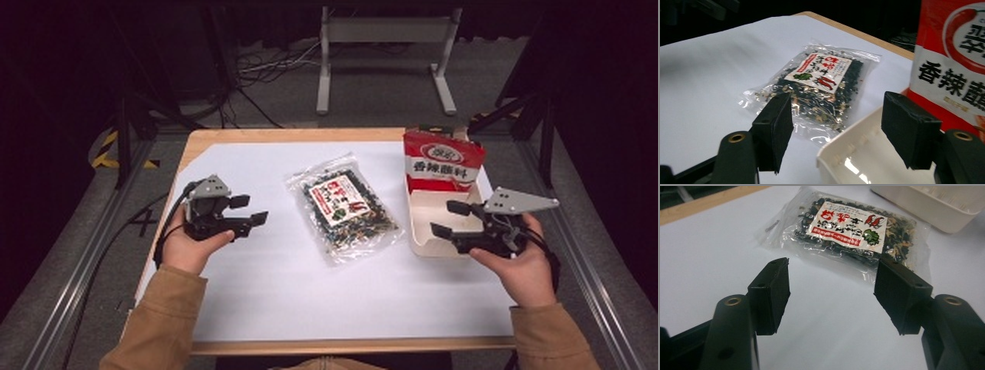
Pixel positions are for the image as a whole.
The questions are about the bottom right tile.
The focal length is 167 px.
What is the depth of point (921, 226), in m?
0.33
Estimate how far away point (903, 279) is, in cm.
8.1
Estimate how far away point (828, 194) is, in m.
0.35
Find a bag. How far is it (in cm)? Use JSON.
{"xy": [844, 232], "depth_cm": 26.8}
